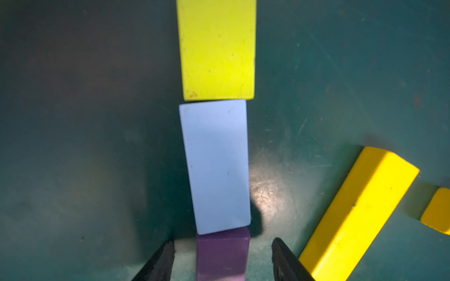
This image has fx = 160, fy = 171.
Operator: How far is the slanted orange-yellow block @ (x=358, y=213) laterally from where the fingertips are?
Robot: Right: 8.3cm.
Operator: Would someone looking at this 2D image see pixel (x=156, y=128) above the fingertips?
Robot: Yes.
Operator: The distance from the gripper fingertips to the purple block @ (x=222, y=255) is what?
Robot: About 1.2cm.
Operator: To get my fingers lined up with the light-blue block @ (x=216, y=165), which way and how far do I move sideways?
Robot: Left: 0.3cm.
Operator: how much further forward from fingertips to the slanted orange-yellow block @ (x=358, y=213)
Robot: About 0.7cm.
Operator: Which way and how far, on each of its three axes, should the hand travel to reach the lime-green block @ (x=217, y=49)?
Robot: Left: 0.2cm, up: 9.3cm, forward: 0.7cm.
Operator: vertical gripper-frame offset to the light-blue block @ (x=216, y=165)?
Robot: Up: 4.9cm.
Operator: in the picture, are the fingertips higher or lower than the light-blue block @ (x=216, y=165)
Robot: Lower.
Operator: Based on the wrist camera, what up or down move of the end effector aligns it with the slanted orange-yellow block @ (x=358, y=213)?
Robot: Up: 1.2cm.
